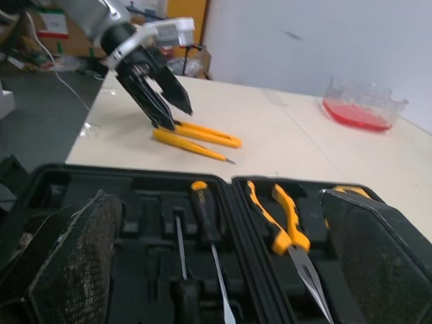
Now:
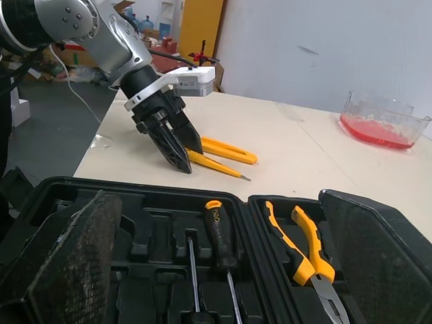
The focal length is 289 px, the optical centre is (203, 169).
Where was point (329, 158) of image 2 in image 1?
[311, 141]
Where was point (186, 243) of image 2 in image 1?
[174, 220]
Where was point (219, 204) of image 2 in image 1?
[204, 186]
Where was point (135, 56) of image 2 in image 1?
moved
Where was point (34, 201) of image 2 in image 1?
[29, 186]
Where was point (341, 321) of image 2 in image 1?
[313, 283]
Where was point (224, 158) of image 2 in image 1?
[209, 143]
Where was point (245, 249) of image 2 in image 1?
[228, 225]
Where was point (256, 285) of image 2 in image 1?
[237, 255]
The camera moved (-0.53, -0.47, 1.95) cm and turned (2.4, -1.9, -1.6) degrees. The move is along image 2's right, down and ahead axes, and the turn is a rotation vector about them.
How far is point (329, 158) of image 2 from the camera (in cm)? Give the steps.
Same point in image 1: (311, 141)
Lens distortion: small
With the camera's turn undone = (311, 141) rotated by (-2.4, 1.9, 1.6) degrees = (322, 156)
Shift in x = 322 - 329 = -7 px, too small to triangulate
Depth by eye ≈ 50.7 cm
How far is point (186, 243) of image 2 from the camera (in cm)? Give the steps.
Same point in image 1: (174, 220)
Lens distortion: small
With the camera's turn undone = (174, 220) rotated by (-2.4, 1.9, 1.6) degrees = (182, 232)
Shift in y = 232 - 243 = -11 px
Pixels from centre = 232 - 169 = 63 px
Depth = (focal length · move down - pixels from centre · move ahead) / shift = (289 · (-0.47) - 63 · 1.95) / (-11) = (-135.83 - 122.85) / (-11) = -258.68 / (-11) = 23.5 cm
